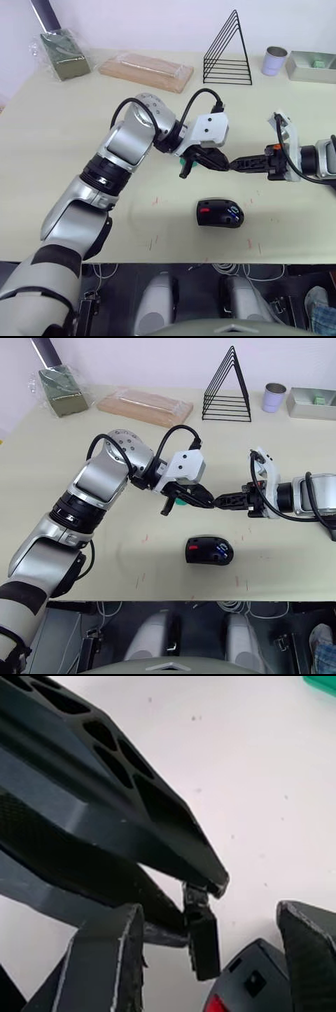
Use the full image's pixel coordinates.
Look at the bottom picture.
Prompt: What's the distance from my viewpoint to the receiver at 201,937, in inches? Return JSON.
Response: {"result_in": 4.1}

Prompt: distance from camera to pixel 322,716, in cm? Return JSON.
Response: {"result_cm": 21.6}

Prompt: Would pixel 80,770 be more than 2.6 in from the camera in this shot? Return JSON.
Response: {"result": true}

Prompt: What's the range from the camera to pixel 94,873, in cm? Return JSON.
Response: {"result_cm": 11.1}

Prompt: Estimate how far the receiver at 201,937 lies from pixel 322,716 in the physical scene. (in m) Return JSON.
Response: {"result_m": 0.141}

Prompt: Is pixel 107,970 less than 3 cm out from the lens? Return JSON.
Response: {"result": false}

